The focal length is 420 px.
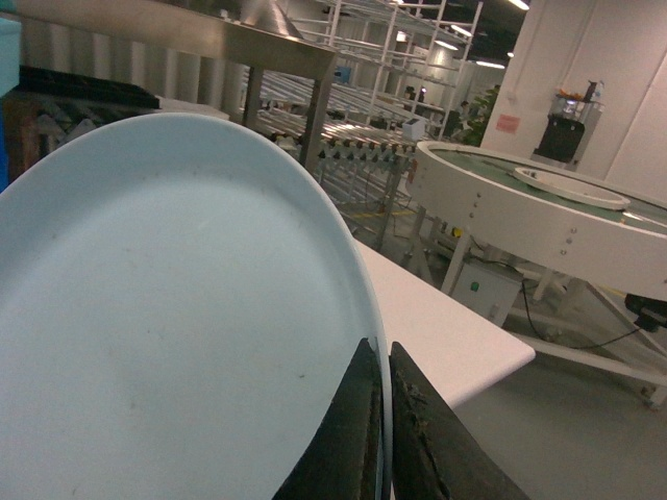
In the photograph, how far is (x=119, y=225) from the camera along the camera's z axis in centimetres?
14.8

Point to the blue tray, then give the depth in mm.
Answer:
(168, 333), 133 mm

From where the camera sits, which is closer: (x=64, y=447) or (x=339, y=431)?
(x=339, y=431)

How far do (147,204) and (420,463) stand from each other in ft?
0.409

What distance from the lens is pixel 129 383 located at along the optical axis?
0.131 m

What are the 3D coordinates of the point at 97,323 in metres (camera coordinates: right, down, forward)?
(-0.082, 0.022, 0.141)

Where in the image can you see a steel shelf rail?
(199, 35)

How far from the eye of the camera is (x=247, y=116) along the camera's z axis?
1.473 metres

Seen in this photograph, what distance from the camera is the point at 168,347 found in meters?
0.131

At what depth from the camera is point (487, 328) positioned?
0.720m

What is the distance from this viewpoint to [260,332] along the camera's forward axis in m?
0.122

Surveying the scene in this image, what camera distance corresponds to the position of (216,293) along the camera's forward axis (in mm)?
131

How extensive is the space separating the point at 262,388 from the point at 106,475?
52mm

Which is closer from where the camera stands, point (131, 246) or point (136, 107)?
point (131, 246)

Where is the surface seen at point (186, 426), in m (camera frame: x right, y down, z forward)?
(-0.045, 0.049, 0.120)

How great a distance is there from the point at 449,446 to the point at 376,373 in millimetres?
21

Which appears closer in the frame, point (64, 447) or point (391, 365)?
point (391, 365)

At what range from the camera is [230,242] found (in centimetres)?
13.3

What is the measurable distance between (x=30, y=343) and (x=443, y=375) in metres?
0.524
